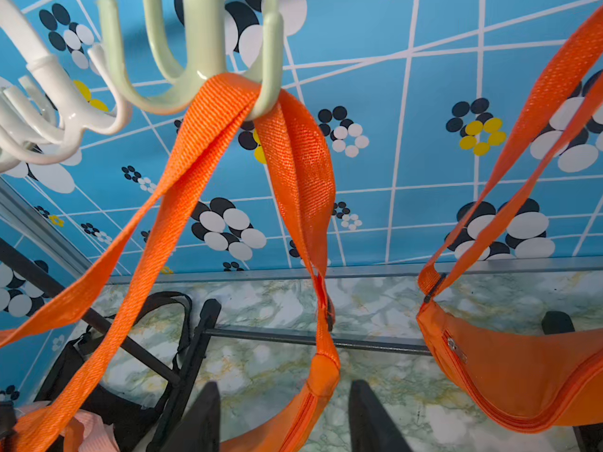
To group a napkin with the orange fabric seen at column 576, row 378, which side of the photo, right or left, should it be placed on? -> right
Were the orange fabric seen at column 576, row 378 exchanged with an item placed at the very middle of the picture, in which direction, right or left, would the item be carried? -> right
